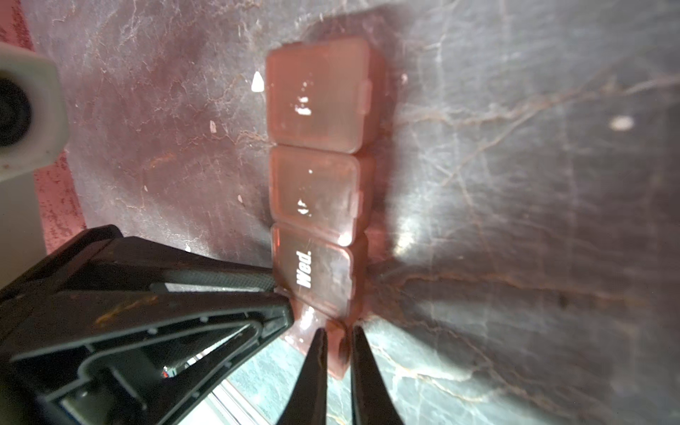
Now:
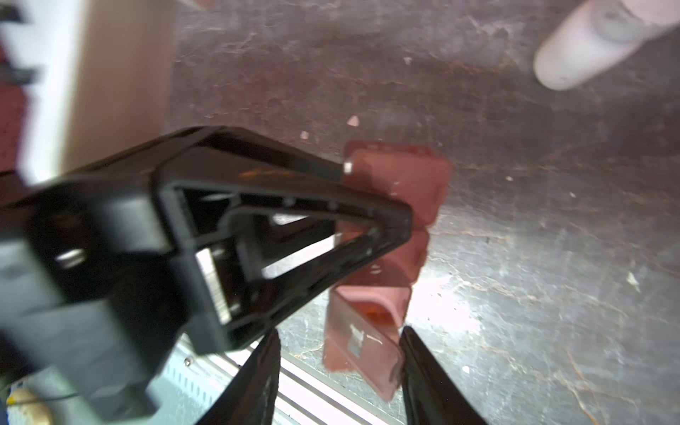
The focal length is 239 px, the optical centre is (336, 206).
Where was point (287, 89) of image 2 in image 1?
[181, 63]
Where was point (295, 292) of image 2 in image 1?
moved
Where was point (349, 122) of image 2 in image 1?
[252, 87]
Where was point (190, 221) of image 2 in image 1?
moved
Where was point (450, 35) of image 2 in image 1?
out of view
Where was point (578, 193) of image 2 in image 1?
out of view
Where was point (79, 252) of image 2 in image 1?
moved
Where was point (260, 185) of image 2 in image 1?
moved
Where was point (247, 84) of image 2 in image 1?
[151, 74]
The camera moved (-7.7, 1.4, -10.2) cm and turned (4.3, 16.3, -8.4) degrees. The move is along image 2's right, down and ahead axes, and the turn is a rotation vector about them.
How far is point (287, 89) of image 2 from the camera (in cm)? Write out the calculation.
Same point in image 1: (181, 63)
Lens distortion: small, but non-square pixels can throw off triangulation
Depth by eye ≈ 22.6 cm
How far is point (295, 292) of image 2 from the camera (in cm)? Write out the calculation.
Same point in image 1: it moved, so can't triangulate
Depth by eye ≈ 8.8 cm
